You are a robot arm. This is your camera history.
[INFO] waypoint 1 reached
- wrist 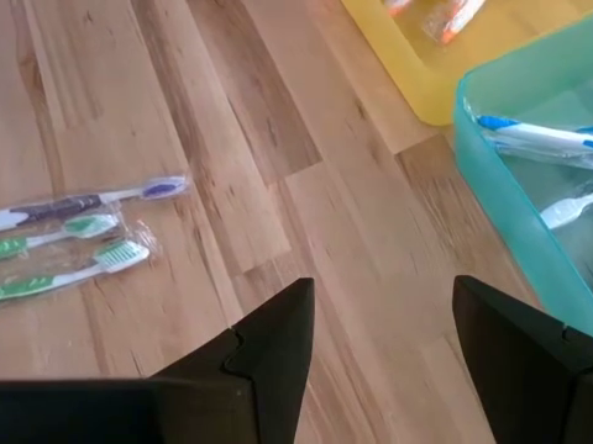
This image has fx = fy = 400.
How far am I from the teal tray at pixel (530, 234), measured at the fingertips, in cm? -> ~12.3 cm
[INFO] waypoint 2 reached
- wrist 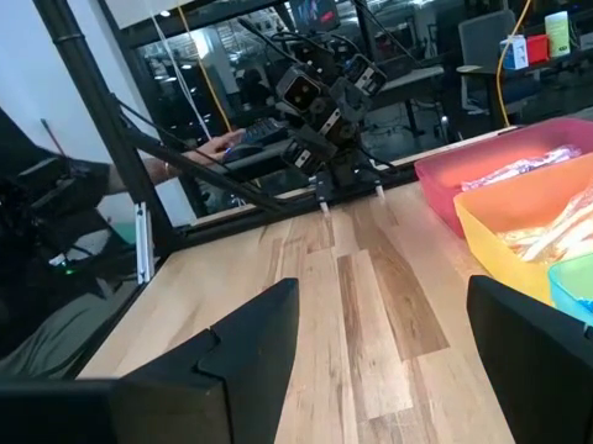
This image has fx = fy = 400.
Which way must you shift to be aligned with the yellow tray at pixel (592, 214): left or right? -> right
